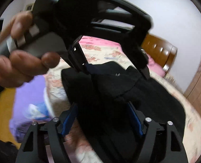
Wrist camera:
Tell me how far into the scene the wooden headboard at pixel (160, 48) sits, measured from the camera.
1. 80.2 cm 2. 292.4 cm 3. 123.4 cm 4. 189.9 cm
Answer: 3
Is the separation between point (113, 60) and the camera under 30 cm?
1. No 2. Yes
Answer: 1
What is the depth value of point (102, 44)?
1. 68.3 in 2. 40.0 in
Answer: 2
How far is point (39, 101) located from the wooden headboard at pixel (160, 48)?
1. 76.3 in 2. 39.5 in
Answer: 1
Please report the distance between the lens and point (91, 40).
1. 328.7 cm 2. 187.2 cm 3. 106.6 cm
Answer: 3
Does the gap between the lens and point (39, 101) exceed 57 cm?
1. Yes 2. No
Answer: 2
